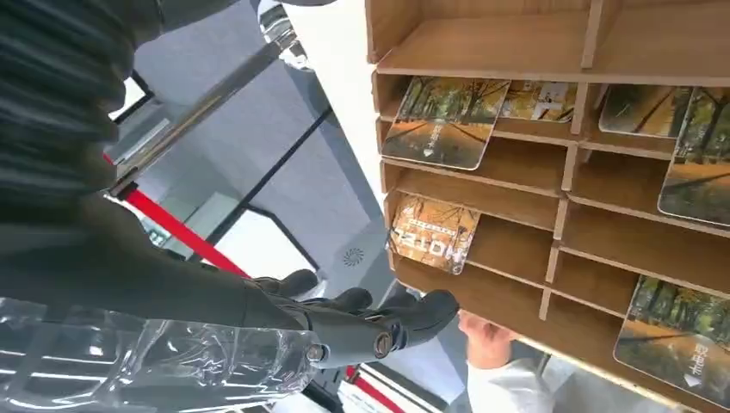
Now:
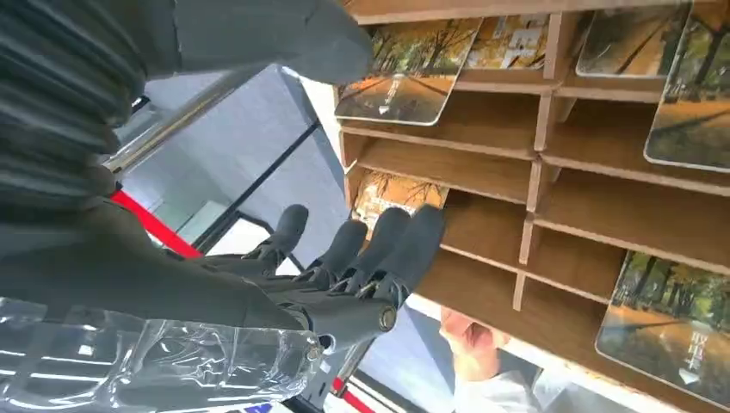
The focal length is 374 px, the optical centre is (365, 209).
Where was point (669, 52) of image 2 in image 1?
[678, 116]
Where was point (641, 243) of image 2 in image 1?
[653, 270]
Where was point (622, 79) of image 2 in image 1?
[639, 137]
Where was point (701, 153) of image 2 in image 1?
[704, 209]
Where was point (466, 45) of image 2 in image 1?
[500, 95]
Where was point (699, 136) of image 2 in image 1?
[702, 194]
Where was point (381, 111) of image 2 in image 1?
[426, 154]
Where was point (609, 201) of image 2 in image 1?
[625, 231]
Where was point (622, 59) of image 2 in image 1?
[639, 119]
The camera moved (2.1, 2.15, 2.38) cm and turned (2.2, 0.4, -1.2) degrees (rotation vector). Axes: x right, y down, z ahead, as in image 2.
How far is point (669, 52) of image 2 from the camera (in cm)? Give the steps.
In image 1: (678, 116)
Lens distortion: small
With the camera's turn undone = (678, 116) rotated by (-2.2, -0.4, 1.2) degrees = (673, 138)
Shift in y = 138 - 52 = 86 px
Pixels from centre = 138 - 209 = -71 px
Depth = (focal length * move down - pixels from centre * move ahead) / shift = (374 * 2.15 - (-71) * 2.38) / 86 = (804.1 - (-168.98)) / 86 = 973.08 / 86 = 11.3 cm
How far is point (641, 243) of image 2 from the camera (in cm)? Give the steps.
In image 1: (653, 270)
Lens distortion: small
With the camera's turn undone = (653, 270) rotated by (-2.2, -0.4, 1.2) degrees = (649, 290)
Shift in y = 290 - 243 = 47 px
Pixels from centre = 290 - 209 = 81 px
Depth = (focal length * move down - pixels from centre * move ahead) / shift = (374 * 2.15 - 81 * 2.38) / 47 = (804.1 - 192.78) / 47 = 611.32 / 47 = 13.0 cm
